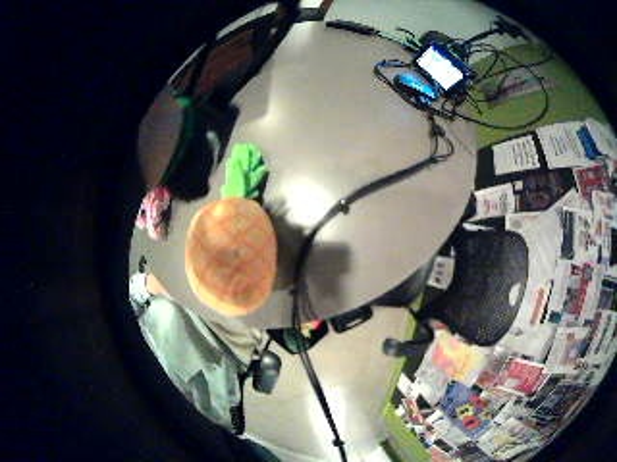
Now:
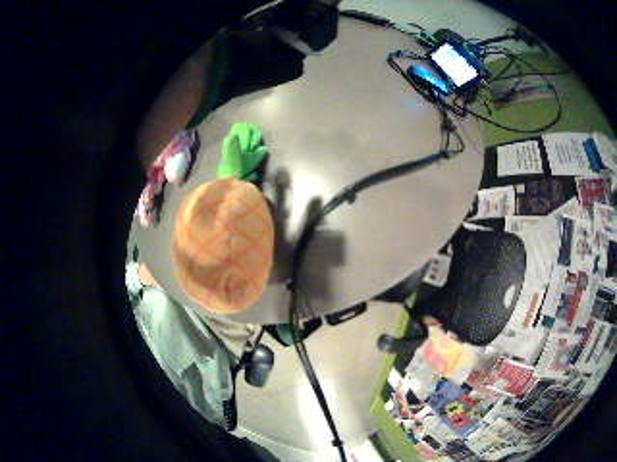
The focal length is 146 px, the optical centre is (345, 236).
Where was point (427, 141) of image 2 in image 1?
[417, 148]
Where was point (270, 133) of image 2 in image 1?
[269, 152]
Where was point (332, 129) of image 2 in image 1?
[326, 144]
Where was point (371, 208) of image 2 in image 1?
[368, 216]
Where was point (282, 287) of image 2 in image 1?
[286, 292]
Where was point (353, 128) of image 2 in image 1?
[346, 141]
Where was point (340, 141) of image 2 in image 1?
[334, 155]
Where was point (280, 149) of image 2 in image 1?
[279, 167]
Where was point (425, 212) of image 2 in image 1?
[419, 217]
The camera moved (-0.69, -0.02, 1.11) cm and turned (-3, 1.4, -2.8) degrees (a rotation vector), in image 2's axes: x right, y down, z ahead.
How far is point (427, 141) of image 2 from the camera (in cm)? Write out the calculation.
Match in image 1: (417, 148)
Lens distortion: too large to triangulate
Depth ≈ 18.3 cm
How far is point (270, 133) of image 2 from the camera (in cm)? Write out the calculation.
Match in image 1: (269, 152)
Lens distortion: too large to triangulate
Depth ≈ 12.8 cm
